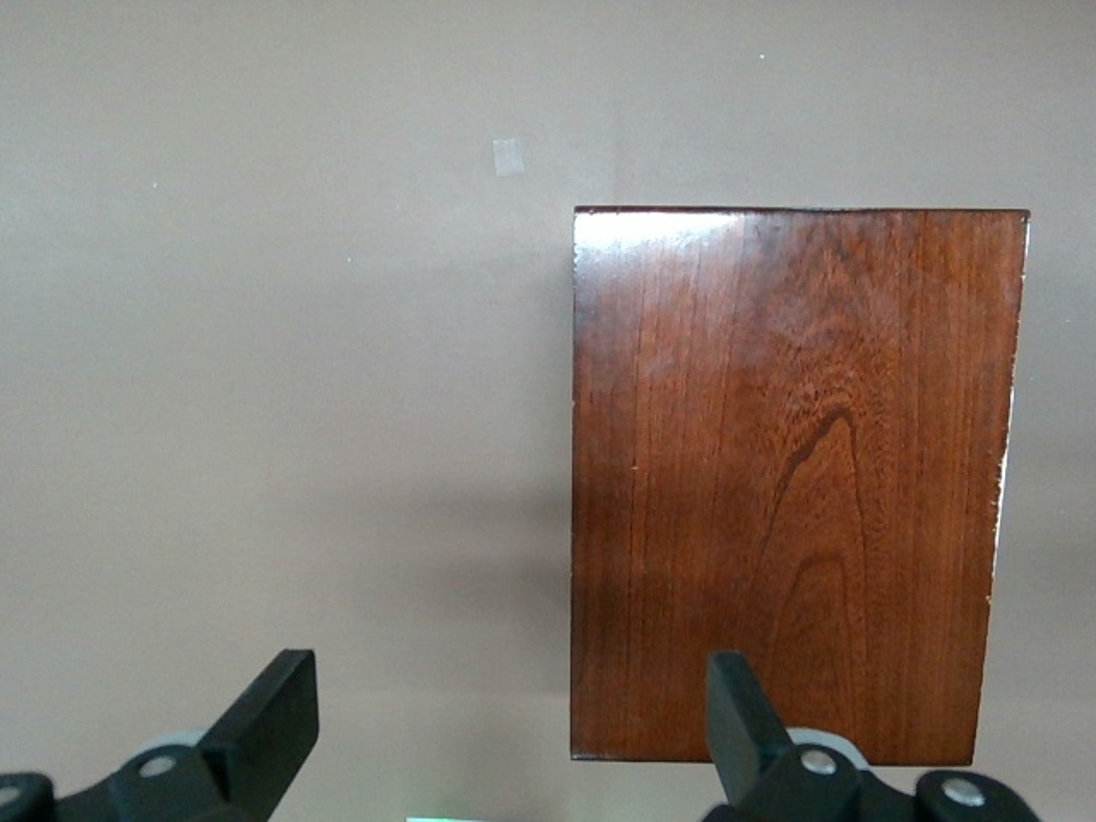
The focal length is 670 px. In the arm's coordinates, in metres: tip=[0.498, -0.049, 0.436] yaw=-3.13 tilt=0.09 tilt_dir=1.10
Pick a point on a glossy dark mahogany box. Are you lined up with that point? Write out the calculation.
Glossy dark mahogany box: pixel (793, 375)
Where the gripper would land: (562, 406)
Error right in the image ≈ 0.141 m
Error up in the image ≈ 0.046 m
Image right, in the arm's axes = (cos(yaw), sin(yaw)) = (cos(-3.13), sin(-3.13)) = (-1.000, -0.012)
Image up, in the arm's axes = (-sin(yaw), cos(yaw)) = (0.012, -1.000)
Move = error right · image right + error up · image up = 0.141 · (-1.000, -0.012) + 0.046 · (0.012, -1.000) = (-0.140, -0.048) m
Goal = tip + move = (0.498, -0.049) + (-0.140, -0.048) = (0.358, -0.097) m
Length of the move = √((-0.140)² + (-0.048)²) = 0.148 m
Lined up (within 0.02 m)? 0.148 ≥ 0.02, so no
